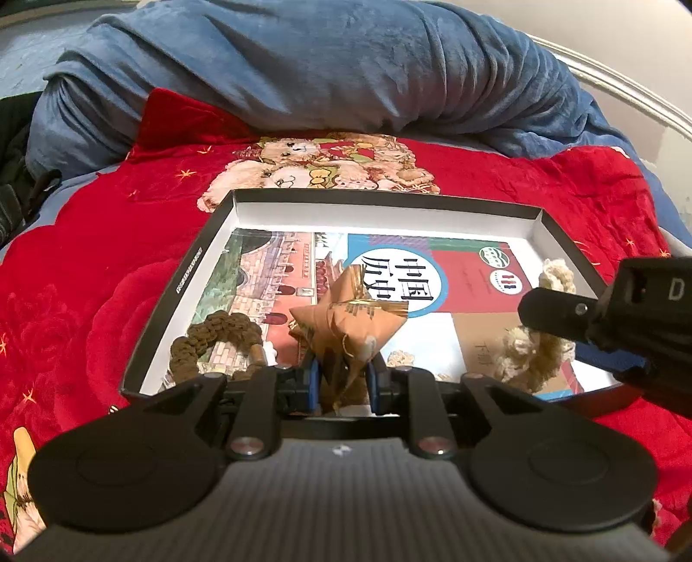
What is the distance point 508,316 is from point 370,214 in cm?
15.4

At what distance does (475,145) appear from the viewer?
62.9cm

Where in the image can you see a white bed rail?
[627, 95]

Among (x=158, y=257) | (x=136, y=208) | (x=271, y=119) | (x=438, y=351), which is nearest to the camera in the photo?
(x=438, y=351)

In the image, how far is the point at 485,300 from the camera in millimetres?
233

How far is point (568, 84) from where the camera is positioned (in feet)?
1.596

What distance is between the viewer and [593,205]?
0.425m

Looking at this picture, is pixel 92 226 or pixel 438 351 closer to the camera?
pixel 438 351

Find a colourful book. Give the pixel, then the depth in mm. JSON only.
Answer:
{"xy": [472, 277], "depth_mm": 253}

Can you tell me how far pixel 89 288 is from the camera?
213 millimetres

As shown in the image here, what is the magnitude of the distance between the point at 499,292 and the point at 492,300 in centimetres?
1.3

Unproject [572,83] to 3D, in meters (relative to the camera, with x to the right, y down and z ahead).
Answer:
(0.522, -0.435, 0.492)

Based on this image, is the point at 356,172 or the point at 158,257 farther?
the point at 356,172

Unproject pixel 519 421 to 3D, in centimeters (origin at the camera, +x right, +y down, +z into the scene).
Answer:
(4.2, 3.5, 6.2)

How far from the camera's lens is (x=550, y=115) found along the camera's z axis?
0.537 meters

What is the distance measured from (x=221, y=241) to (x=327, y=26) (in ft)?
1.310

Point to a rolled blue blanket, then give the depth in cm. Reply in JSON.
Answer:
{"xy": [325, 69], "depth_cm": 43.8}

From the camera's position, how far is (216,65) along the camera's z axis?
0.412 metres

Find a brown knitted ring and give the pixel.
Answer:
[212,340]

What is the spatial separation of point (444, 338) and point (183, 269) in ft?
0.604

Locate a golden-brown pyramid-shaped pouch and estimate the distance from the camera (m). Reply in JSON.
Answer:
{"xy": [350, 322], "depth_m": 0.123}

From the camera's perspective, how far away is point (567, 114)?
1.738ft

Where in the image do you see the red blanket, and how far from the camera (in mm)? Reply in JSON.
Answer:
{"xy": [87, 277], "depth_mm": 222}
